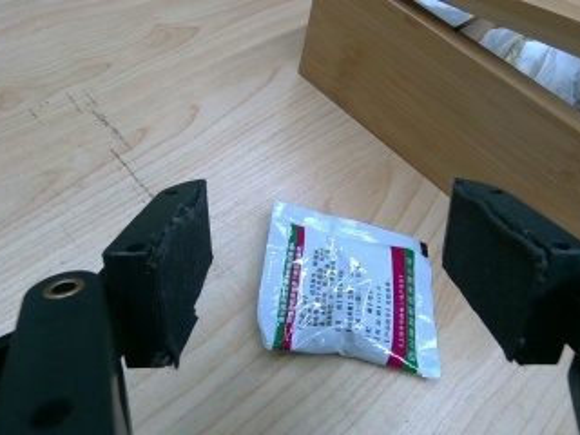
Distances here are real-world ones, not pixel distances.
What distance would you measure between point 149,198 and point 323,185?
0.090 meters

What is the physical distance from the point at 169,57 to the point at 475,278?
232 millimetres

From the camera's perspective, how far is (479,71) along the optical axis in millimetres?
173

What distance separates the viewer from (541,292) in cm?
7.2

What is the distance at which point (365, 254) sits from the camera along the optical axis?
18.5cm

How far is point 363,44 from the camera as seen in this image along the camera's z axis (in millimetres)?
211

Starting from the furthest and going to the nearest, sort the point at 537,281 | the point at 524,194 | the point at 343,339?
the point at 524,194 → the point at 343,339 → the point at 537,281

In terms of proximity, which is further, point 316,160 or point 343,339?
point 316,160

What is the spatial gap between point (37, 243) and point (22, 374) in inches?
5.61

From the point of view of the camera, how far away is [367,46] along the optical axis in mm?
210

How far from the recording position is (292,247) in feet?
0.593

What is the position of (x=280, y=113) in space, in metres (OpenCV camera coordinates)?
(-0.006, -0.063, 0.239)

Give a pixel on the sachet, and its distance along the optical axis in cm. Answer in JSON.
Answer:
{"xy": [345, 290], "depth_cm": 17.2}

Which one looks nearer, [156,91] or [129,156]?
[129,156]

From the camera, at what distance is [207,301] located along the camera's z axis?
0.172 meters

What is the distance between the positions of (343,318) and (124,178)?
0.127m

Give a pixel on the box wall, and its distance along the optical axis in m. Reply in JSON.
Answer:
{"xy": [479, 116], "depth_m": 0.184}

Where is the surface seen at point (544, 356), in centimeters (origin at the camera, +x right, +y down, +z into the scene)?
(5.1, 2.8, 7.7)

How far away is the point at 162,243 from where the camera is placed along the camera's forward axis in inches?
3.07
